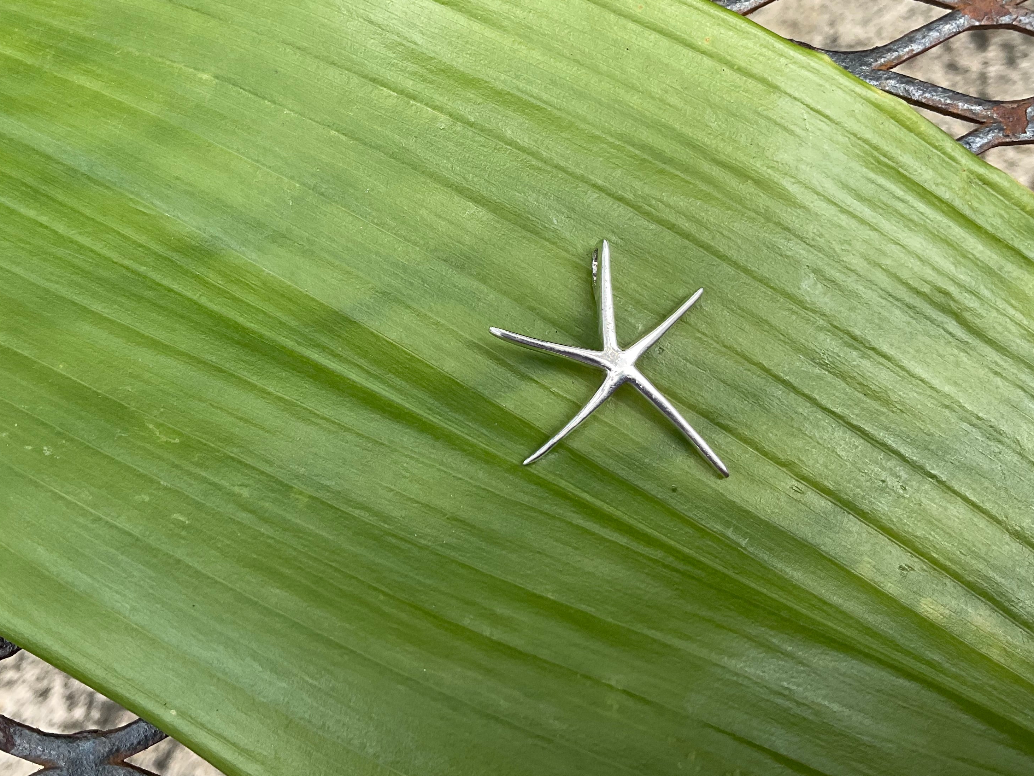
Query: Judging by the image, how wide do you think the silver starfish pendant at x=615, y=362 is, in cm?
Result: about 3.6 cm
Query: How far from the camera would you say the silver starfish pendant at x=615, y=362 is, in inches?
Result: about 6.2 in
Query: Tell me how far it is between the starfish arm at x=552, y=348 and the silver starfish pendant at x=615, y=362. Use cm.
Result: about 1.0 cm
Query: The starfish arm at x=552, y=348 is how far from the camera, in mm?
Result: about 161 mm
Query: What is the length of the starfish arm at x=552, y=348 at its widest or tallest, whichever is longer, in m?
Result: about 0.019 m
